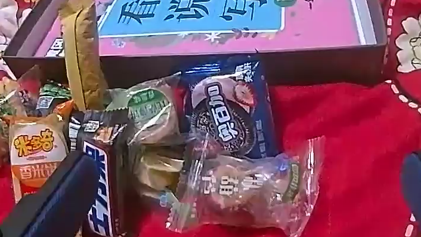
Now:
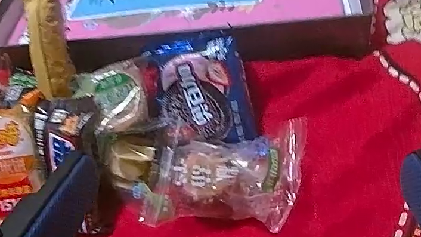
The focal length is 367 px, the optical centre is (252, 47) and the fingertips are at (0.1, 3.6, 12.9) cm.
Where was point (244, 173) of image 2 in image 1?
[268, 184]
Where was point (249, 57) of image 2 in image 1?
[272, 81]
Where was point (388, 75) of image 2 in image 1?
[398, 101]
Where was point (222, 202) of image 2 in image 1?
[245, 211]
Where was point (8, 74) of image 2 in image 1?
[38, 85]
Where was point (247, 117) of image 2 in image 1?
[269, 135]
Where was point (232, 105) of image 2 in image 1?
[257, 124]
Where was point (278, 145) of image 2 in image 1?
[298, 161]
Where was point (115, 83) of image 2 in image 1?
[148, 98]
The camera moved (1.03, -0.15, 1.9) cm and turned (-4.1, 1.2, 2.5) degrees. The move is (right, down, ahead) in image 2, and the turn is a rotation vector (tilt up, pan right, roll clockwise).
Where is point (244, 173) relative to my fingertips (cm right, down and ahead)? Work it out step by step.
Match in image 1: (268, 184)
Lens distortion: too large to triangulate
Depth by eye ≈ 16.1 cm
Right of the camera ≈ -0.3 cm
Down from the camera ≈ 5.7 cm
Offset = (right, down, depth) - fingertips = (-0.3, 5.7, 16.1) - (0.1, 3.6, 12.9) = (-0.4, 2.1, 3.2) cm
If I closed now, would that point be between the fingertips? no
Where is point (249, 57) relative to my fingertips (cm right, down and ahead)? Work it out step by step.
Match in image 1: (272, 81)
Lens distortion: small
Corrected for the turn = (272, 81) rotated by (4.1, -1.2, -2.5) degrees = (265, 54)
Parallax in x = 265 - 249 = 16 px
Pixels from centre = 265 - 252 = 13 px
Depth = (focal length × move right - pixels from centre × move ahead) / parallax = (367 × 1.03 - 13 × 1.9) / 16 = (378.01 - 24.7) / 16 = 353.31 / 16 = 22.1 cm
Right of the camera = (x - centre x) × depth / focal length = (249 - 252) × 22.1 / 367 = -0.2 cm
Down from the camera = (y - centre y) × depth / focal length = (57 - 47) × 22.1 / 367 = 0.6 cm
Offset = (right, down, depth) - fingertips = (-0.2, 0.6, 22.1) - (0.1, 3.6, 12.9) = (-0.3, -3.0, 9.2) cm
If I closed now, would that point be between the fingertips? no
